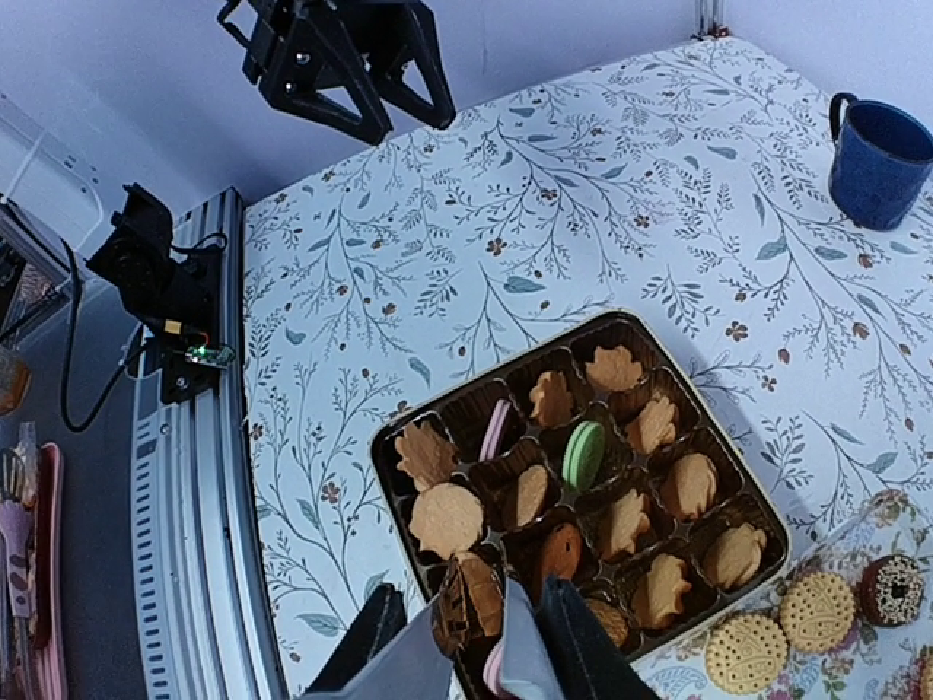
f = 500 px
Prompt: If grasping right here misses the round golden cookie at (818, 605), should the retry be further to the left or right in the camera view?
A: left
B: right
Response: B

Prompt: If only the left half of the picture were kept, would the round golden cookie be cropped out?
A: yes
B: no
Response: A

